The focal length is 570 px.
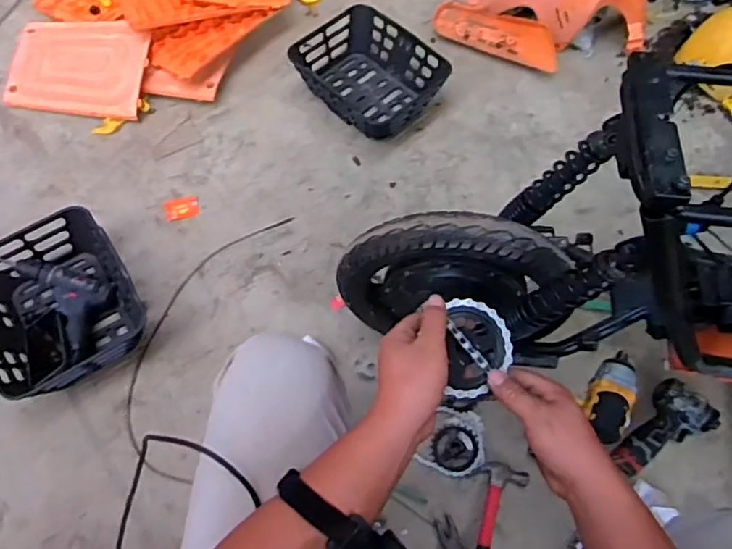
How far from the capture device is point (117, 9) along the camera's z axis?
4.665 ft

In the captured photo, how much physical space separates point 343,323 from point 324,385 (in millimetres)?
575

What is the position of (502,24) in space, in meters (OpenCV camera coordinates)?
(0.357, -0.653, 1.483)

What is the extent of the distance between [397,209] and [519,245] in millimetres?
478

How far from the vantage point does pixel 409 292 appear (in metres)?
0.893

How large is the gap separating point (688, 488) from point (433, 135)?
88.5 cm

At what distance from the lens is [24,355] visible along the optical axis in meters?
1.038

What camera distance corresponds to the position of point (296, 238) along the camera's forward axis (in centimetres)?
119.7

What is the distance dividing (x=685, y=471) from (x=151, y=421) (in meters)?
0.968

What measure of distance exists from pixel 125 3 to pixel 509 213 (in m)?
1.149

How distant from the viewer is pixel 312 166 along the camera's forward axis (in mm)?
1261

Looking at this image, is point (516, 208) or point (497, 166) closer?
point (516, 208)

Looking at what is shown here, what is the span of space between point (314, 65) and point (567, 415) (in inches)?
44.47

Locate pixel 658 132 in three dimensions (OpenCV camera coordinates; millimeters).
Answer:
(296, -144, 574)

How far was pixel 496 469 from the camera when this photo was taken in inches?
38.79

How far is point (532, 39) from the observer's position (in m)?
1.464

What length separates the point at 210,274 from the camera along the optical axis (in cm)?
116.5

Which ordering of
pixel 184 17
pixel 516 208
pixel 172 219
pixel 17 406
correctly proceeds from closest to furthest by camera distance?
pixel 516 208, pixel 17 406, pixel 172 219, pixel 184 17

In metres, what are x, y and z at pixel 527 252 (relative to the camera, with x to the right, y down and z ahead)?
(0.231, -0.031, 0.808)

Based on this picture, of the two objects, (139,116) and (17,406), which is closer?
(17,406)

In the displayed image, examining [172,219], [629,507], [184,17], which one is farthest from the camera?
[184,17]

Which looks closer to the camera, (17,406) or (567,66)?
(17,406)

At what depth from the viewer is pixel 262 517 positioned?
1.484 ft
